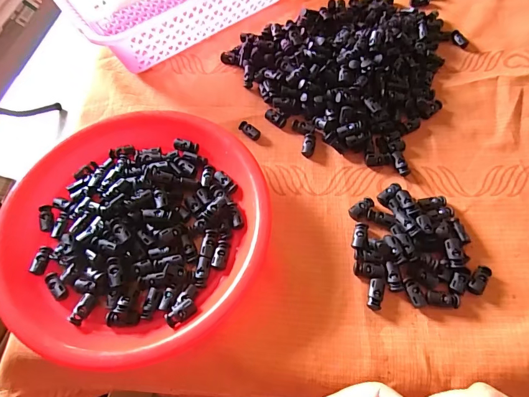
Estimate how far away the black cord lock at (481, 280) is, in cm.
33.8
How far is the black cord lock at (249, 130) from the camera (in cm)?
43.8
